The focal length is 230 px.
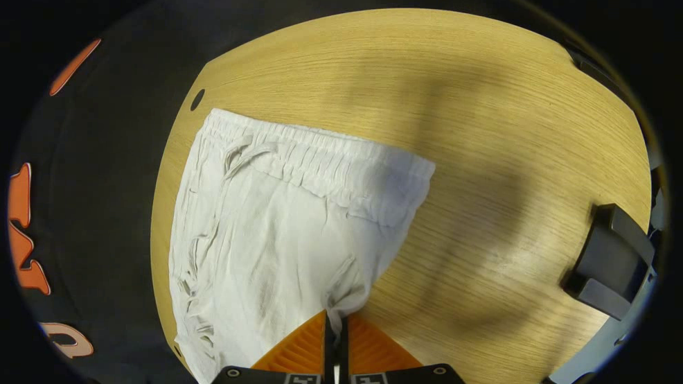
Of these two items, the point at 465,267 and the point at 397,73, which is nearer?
the point at 465,267

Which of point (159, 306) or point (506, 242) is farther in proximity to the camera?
point (159, 306)

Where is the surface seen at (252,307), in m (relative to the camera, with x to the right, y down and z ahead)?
(-0.080, 0.114, 0.161)

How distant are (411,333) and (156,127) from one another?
0.63 m

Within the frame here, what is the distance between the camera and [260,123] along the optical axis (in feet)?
0.64

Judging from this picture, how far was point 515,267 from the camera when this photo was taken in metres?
0.08

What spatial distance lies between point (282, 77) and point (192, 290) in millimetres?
329

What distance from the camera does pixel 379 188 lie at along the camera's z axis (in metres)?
0.12

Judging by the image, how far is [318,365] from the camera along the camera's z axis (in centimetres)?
6.6

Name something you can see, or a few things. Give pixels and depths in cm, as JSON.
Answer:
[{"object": "trousers", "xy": [276, 227], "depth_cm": 16.0}, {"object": "bench", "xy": [476, 102], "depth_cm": 10.7}]

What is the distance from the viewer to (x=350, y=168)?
0.14 meters

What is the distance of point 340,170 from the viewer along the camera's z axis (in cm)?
14.0

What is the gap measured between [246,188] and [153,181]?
0.44 metres

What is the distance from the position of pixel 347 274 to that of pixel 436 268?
0.05 metres

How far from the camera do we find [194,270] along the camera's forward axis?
223mm

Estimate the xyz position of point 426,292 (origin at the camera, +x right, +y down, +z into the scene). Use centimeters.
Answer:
(4.8, 6.1, 10.4)

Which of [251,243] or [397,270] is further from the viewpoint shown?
[251,243]

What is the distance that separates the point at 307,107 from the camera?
17.4cm
